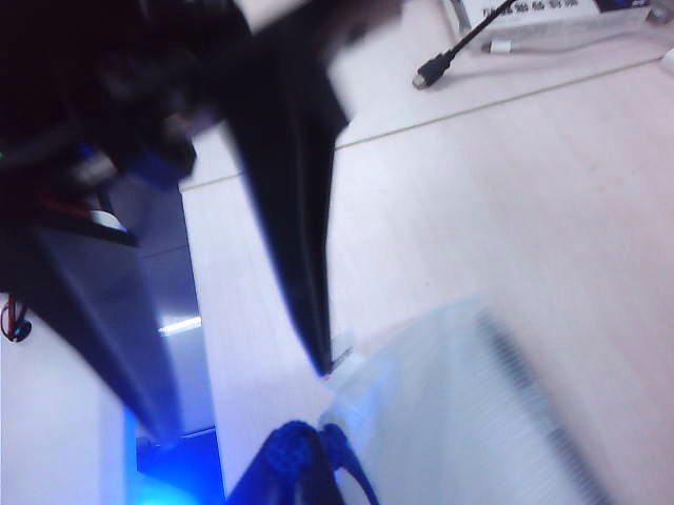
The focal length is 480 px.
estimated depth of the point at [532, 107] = 463 millimetres
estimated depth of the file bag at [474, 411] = 333 millimetres
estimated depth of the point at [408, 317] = 375 millimetres
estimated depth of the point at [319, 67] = 130 millimetres
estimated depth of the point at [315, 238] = 135 millimetres
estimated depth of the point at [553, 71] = 483 millimetres
